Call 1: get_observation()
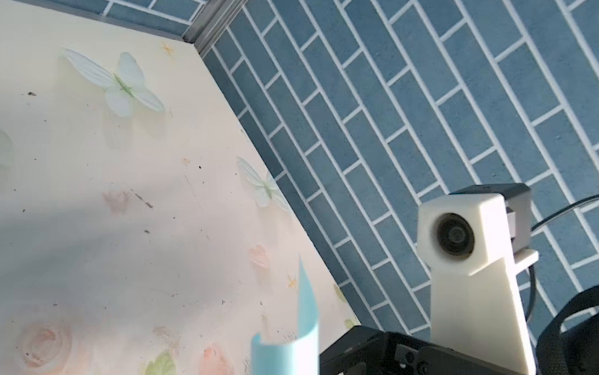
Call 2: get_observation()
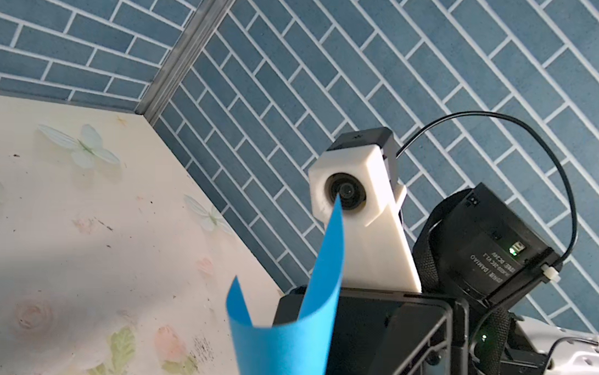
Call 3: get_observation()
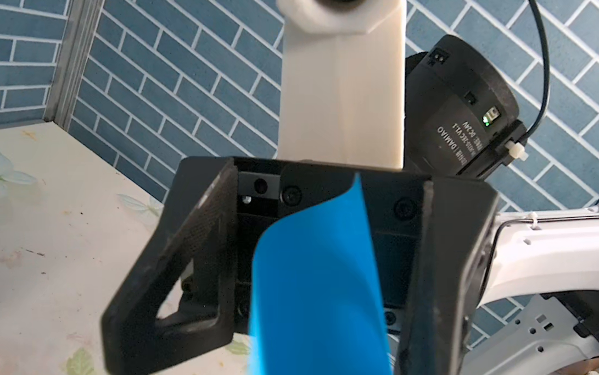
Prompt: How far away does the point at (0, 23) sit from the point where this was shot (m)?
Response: 0.571 m

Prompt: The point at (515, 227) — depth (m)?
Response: 0.295 m

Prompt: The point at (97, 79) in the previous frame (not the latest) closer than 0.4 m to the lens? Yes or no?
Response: no

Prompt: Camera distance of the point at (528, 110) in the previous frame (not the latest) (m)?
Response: 0.603 m

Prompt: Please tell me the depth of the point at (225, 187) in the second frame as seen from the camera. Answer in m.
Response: 0.771 m

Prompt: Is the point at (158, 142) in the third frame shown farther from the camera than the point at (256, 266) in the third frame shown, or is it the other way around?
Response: the point at (158, 142) in the third frame shown

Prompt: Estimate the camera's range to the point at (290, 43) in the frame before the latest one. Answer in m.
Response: 0.713 m

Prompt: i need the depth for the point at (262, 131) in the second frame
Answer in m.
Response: 0.739 m

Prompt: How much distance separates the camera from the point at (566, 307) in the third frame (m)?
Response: 0.357 m

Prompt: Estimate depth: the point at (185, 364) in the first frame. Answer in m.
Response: 0.307 m

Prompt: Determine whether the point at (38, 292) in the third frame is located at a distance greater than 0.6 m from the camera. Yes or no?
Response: no

